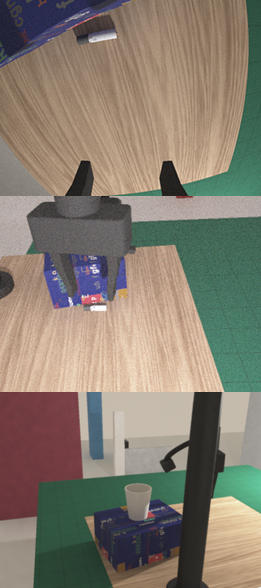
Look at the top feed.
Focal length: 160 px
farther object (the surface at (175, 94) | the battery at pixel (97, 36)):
The surface at (175, 94)
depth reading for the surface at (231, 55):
18 centimeters
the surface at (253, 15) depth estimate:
16 centimeters
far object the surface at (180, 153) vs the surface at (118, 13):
The surface at (180, 153)
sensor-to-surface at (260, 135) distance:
26 centimeters
